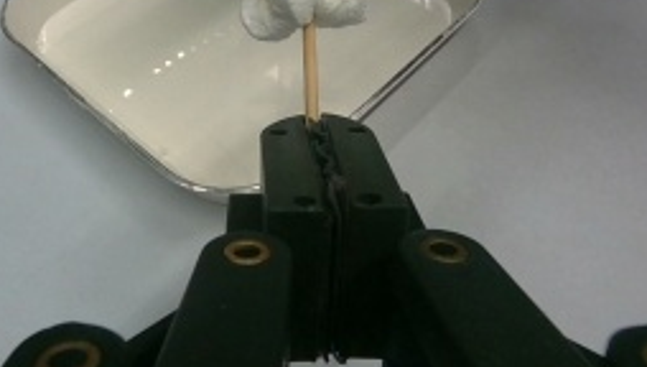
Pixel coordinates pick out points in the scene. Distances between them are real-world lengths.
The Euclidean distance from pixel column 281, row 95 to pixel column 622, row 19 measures 5.6 inches.
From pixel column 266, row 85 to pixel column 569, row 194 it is 4.3 inches.
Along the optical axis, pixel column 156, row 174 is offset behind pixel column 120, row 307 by 1.0 inches.
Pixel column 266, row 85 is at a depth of 8.1 inches.
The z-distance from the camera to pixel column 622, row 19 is 9.1 inches.
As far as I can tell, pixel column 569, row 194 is 7.3 inches from the camera.
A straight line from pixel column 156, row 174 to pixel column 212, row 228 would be 1.2 inches long.
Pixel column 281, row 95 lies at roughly 8.0 inches from the camera.
